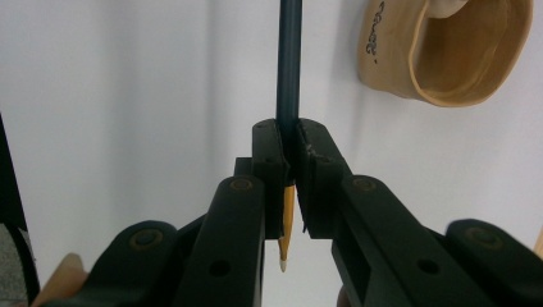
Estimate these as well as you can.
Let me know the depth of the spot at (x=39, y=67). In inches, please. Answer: 8 in
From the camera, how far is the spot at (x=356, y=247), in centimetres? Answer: 7 cm
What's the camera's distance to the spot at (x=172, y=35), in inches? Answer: 8 in
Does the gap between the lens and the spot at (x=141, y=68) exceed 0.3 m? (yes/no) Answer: no
